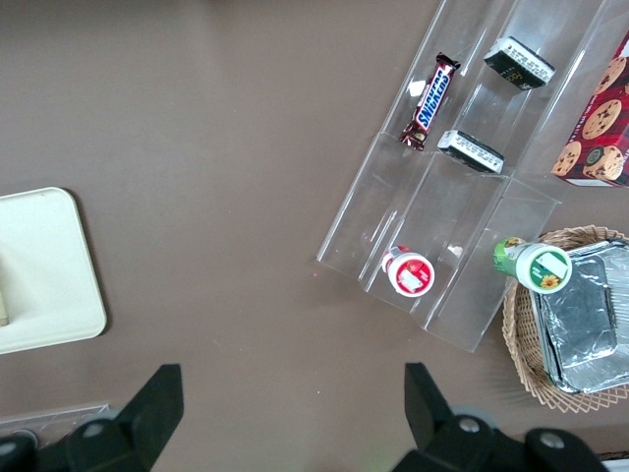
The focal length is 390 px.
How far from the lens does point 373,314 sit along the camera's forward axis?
0.649 m

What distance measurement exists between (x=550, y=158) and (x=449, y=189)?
0.456 ft

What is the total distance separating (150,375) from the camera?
2.122ft

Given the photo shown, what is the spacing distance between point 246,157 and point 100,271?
0.292 meters

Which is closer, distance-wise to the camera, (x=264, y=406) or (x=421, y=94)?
(x=421, y=94)

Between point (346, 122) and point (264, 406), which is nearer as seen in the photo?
point (346, 122)

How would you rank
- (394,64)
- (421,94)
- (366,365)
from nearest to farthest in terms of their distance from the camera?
1. (421,94)
2. (394,64)
3. (366,365)

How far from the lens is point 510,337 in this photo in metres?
0.583

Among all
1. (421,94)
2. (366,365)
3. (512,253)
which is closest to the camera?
(512,253)

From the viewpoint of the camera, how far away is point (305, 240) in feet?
2.053

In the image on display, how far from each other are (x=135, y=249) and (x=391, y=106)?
0.458 metres

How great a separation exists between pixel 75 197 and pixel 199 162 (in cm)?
19.4

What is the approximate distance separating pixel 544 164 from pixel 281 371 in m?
0.510

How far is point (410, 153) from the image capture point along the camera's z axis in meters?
0.603

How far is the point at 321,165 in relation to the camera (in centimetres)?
61.0

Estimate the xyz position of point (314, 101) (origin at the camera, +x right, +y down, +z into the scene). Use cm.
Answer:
(-0.8, -20.0, 59.5)

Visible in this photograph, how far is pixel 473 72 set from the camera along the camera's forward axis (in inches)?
22.61

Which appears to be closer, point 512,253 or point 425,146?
point 512,253

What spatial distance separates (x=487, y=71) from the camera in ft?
1.881

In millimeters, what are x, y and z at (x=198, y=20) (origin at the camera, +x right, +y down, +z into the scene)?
(-178, -309, 570)

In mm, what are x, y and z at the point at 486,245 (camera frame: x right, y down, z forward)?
(211, 16, 495)

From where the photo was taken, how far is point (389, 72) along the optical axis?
594 millimetres

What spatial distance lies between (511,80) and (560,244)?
26.3 centimetres
